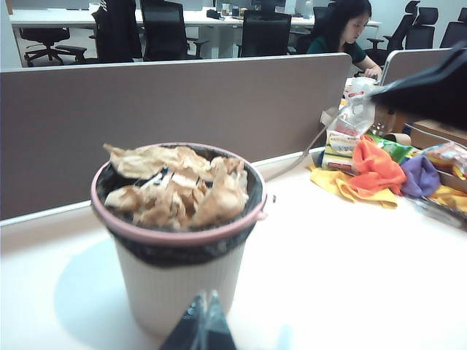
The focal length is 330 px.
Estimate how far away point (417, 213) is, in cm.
93.1
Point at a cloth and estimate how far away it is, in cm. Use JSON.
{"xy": [422, 182], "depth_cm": 98.3}
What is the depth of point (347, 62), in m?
1.045
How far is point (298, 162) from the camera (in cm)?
112.2
